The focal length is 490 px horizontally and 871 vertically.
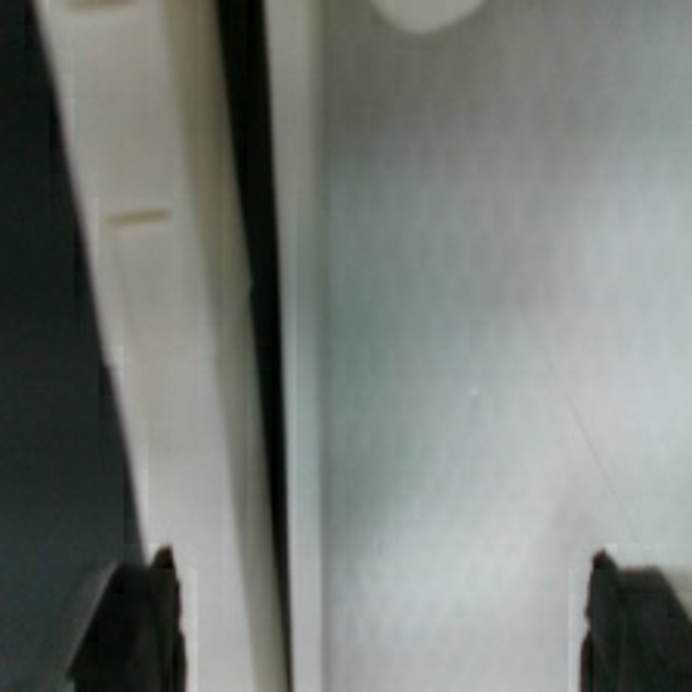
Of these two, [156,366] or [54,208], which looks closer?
[156,366]

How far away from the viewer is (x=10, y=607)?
0.478ft

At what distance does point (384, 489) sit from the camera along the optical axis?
12.8 cm

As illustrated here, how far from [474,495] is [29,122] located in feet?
0.396

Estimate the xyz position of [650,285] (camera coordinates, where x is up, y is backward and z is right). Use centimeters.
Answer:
(0.7, -11.4, 7.0)

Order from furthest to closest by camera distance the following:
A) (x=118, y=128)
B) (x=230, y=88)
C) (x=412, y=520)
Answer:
(x=412, y=520) → (x=230, y=88) → (x=118, y=128)

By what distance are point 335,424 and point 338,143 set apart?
0.132 feet

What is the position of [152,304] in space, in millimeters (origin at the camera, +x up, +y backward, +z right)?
(4, -93, -38)

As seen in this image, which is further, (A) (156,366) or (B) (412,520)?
(B) (412,520)

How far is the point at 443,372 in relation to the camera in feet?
0.397

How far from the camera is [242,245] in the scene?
0.376 feet

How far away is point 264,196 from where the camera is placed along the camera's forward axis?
4.50 inches

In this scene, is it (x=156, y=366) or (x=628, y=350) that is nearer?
(x=156, y=366)

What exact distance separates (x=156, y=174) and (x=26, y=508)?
8.9 cm

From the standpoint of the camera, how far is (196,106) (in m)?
0.091

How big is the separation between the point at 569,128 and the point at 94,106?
0.095 m

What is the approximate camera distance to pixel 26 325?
0.127 meters

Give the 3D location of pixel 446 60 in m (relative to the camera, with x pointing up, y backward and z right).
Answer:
(0.034, -0.105, 0.021)

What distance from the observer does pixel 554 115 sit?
0.350ft

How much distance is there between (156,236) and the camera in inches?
3.54

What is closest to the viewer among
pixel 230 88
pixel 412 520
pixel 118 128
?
pixel 118 128

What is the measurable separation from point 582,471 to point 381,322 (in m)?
0.056

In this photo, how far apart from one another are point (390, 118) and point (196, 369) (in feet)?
0.169
